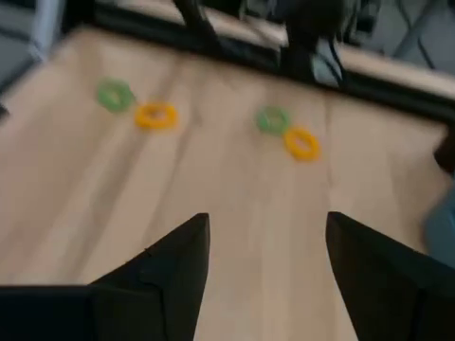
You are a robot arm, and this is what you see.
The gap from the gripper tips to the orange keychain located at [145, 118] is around 322 mm.
